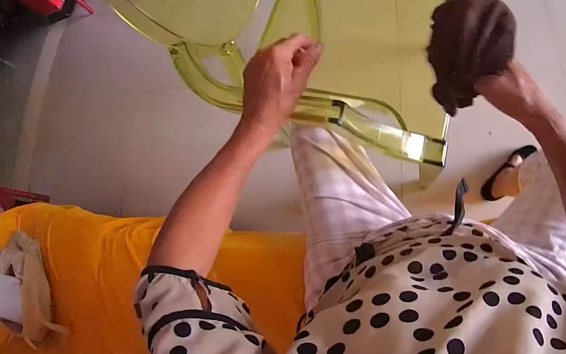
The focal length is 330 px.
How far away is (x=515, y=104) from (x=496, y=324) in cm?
21.3

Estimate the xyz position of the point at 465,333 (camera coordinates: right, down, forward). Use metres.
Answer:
(0.123, 0.117, 0.193)

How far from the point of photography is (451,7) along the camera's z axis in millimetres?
294

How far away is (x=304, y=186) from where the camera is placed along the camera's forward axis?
590mm

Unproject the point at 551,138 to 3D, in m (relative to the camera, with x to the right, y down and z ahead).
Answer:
(0.264, -0.034, 0.249)

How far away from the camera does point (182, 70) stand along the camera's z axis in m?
0.497

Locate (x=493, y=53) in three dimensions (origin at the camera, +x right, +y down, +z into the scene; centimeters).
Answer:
(20.2, -12.2, 26.1)

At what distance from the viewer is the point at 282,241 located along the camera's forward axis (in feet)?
1.886

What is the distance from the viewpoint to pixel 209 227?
35.0cm

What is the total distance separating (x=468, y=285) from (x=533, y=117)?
0.180m

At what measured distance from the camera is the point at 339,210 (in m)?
0.546

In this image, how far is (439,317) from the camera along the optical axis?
0.222 meters

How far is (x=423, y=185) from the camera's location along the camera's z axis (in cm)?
94.3

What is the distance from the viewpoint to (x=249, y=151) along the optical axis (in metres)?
0.370
